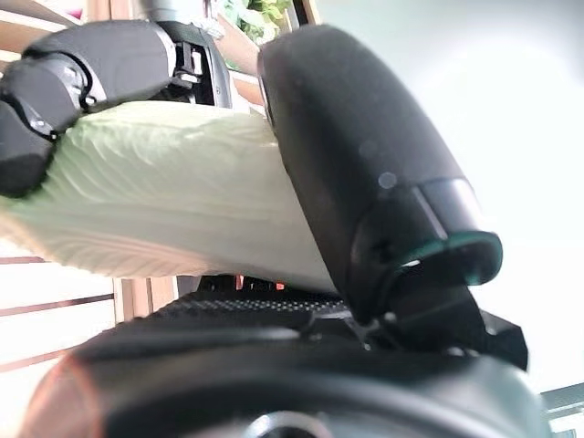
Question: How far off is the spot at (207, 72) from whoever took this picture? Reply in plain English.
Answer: 19.9 centimetres.

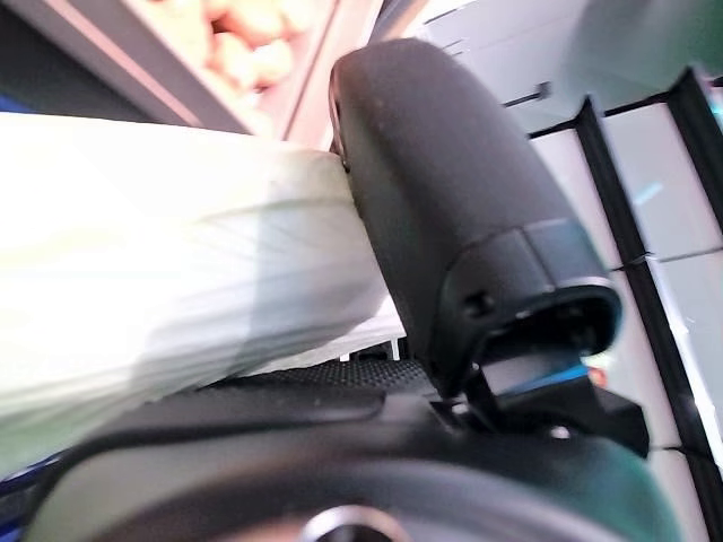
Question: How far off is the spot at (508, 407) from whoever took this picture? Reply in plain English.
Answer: 5.2 centimetres.

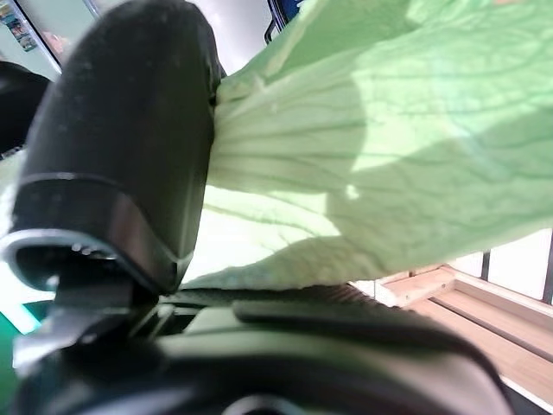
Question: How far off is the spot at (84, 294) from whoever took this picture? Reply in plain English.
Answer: 4.8 centimetres.

